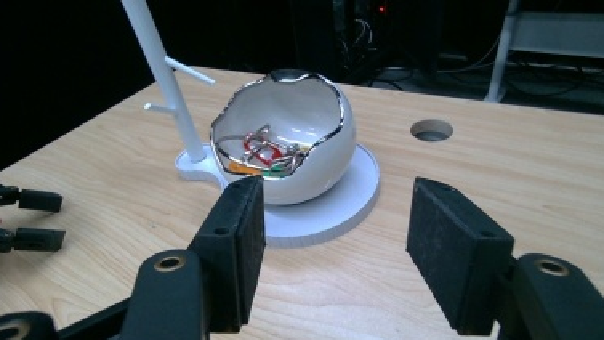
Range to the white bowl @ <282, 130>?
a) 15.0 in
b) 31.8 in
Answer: a) 15.0 in
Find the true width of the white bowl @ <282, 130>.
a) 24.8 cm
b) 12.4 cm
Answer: b) 12.4 cm
